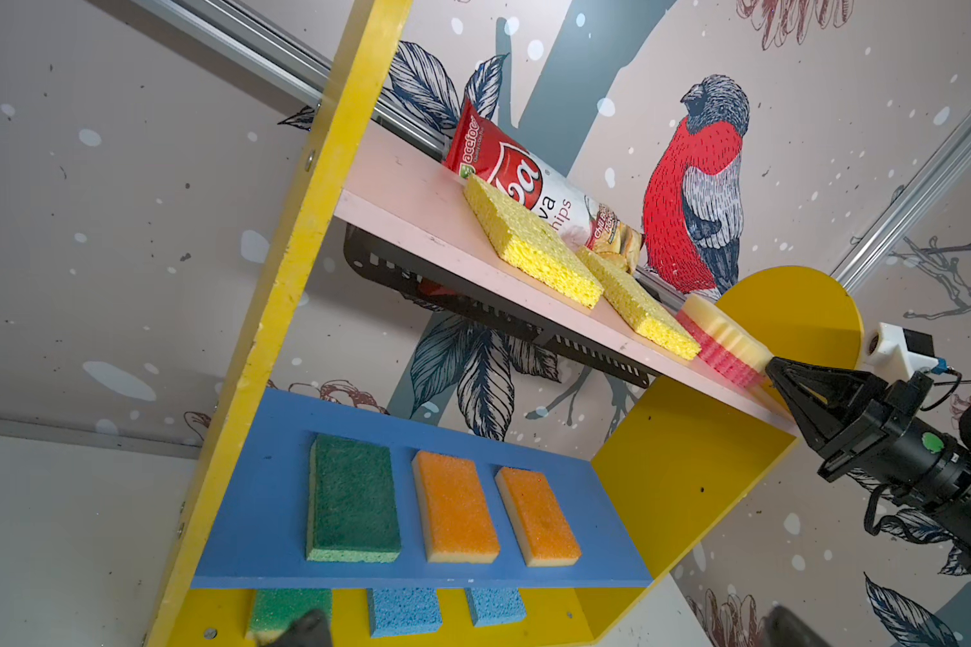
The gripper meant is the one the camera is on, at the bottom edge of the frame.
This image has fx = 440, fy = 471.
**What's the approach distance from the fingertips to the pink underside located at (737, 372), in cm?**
30.1 cm.

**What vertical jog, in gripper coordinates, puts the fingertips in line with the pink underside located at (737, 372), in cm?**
9.0 cm down.

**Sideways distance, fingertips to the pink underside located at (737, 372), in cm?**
18.5 cm right.

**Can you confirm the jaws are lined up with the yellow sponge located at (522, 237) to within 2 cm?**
Nope.

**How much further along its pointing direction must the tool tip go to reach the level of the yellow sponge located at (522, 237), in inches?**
8.0 in.

